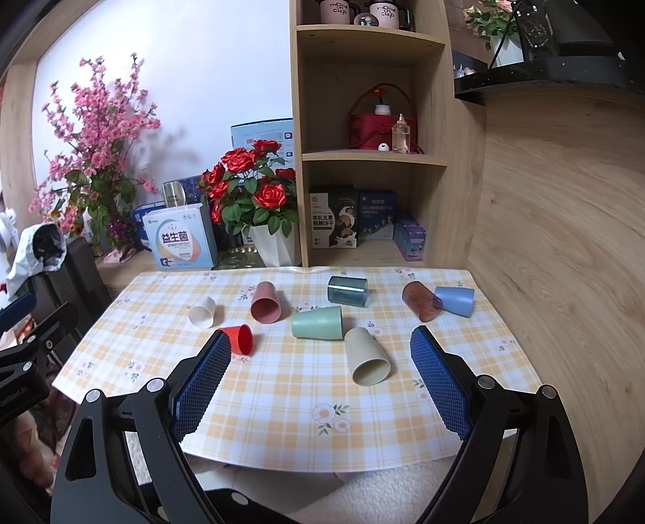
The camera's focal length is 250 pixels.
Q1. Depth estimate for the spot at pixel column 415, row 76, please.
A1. 65.3 cm

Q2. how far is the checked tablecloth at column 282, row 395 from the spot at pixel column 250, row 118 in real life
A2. 95.9 cm

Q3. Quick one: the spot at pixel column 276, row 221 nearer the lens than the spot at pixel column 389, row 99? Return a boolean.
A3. true

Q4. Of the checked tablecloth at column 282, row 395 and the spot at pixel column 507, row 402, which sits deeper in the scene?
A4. the checked tablecloth at column 282, row 395

